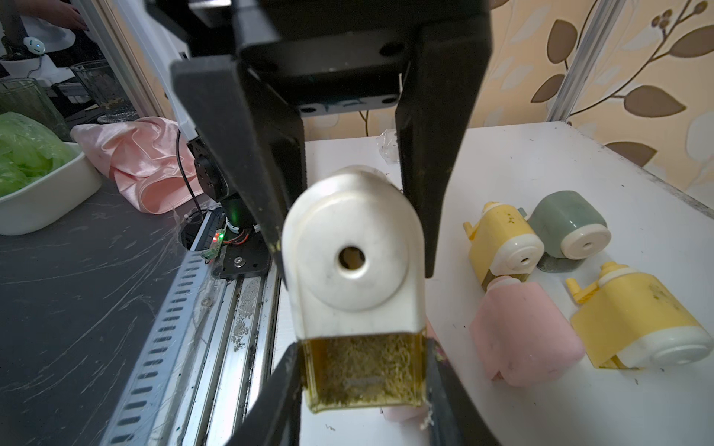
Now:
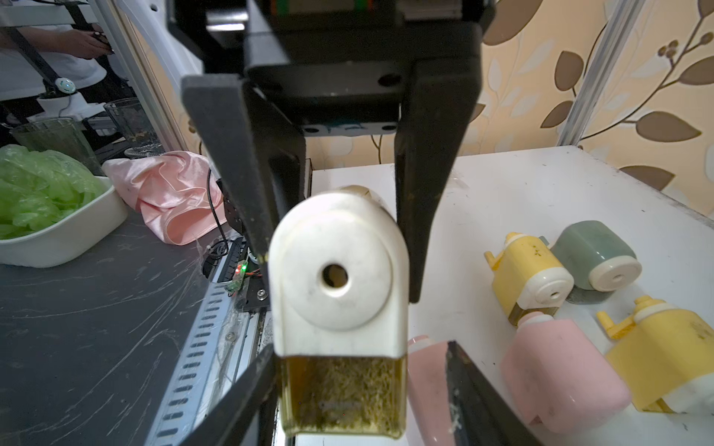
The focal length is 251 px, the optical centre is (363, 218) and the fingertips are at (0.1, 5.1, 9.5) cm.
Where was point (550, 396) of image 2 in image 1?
[510, 352]
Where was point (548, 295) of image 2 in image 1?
[518, 261]
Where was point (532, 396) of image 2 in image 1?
[495, 354]
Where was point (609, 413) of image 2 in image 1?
[564, 366]
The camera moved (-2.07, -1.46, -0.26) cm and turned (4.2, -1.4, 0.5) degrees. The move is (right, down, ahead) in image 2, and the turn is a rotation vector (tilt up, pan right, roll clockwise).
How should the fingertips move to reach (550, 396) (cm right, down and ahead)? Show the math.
In image 1: (510, 352)
Lens distortion: small
With the camera's turn undone = (510, 352) rotated by (-4.2, 1.4, -0.5) degrees = (526, 378)
Disparity in x = 526 - 550 = -24 px
Pixels from centre = 526 - 363 = 163 px
Depth = (focal length * move right - pixels from centre * move ahead) / disparity = (251 * (-2.07) - 163 * (-0.26)) / (-24) = (-519.57 - (-42.38)) / (-24) = -477.19 / (-24) = 19.9 cm
Right of the camera ≈ 14.9 cm
Down from the camera ≈ 13.2 cm
From the fingertips = (right, down, depth) - fingertips = (14.9, 13.2, 19.9) - (0.1, 5.1, 9.5) = (14.8, 8.1, 10.4) cm
If I closed now, would that point be between the fingertips? no
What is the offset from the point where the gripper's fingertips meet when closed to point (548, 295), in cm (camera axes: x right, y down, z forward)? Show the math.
In image 1: (518, 261)
Lens distortion: small
With the camera's turn undone = (518, 261) rotated by (-4.2, 1.4, -0.5) degrees = (530, 280)
Disparity in x = 530 - 548 = -18 px
Pixels from centre = 530 - 363 = 167 px
Depth = (focal length * move right - pixels from centre * move ahead) / disparity = (251 * (-2.07) - 167 * (-0.26)) / (-18) = (-519.57 - (-43.42)) / (-18) = -476.15 / (-18) = 26.5 cm
Right of the camera ≈ 19.6 cm
Down from the camera ≈ 7.6 cm
From the fingertips = (right, down, depth) - fingertips = (19.6, 7.6, 26.5) - (0.1, 5.1, 9.5) = (19.5, 2.5, 17.0) cm
If I closed now, would that point be between the fingertips? no
